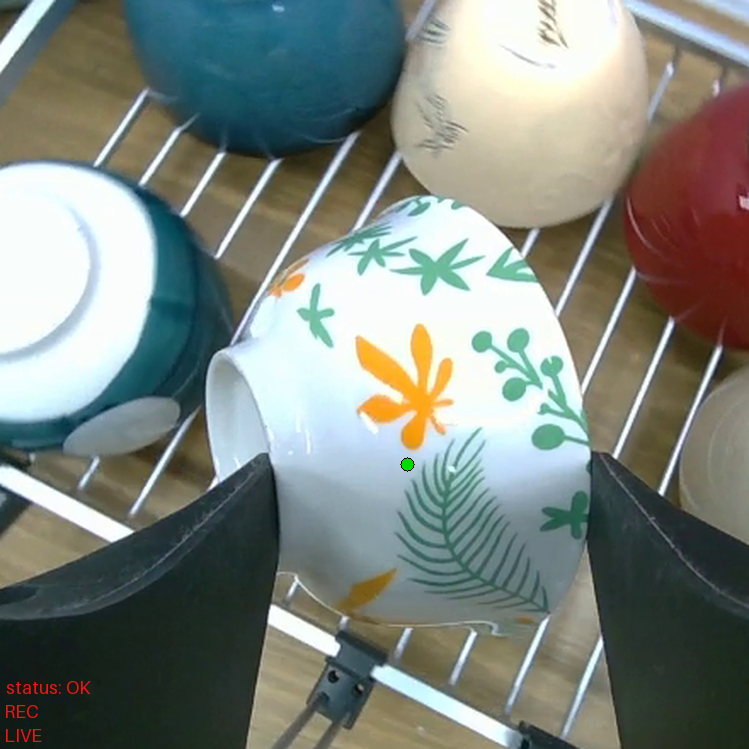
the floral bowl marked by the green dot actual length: 9.8 centimetres
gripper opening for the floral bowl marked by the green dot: 6.9 centimetres
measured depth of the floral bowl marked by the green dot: 12.9 centimetres
